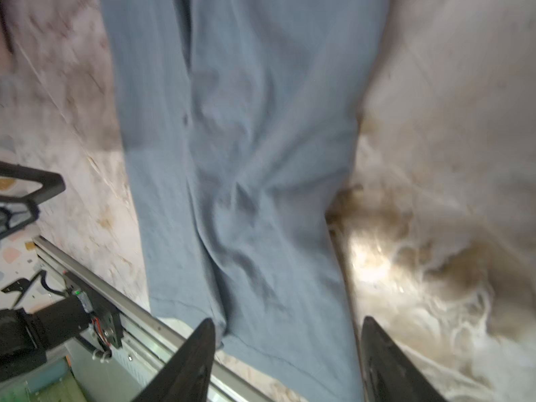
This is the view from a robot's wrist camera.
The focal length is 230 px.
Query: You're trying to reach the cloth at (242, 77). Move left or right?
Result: left
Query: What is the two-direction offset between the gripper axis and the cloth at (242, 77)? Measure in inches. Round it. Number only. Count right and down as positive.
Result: -1, -3
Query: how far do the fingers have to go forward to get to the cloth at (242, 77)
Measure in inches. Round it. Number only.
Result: 4
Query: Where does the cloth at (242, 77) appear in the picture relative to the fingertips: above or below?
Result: above
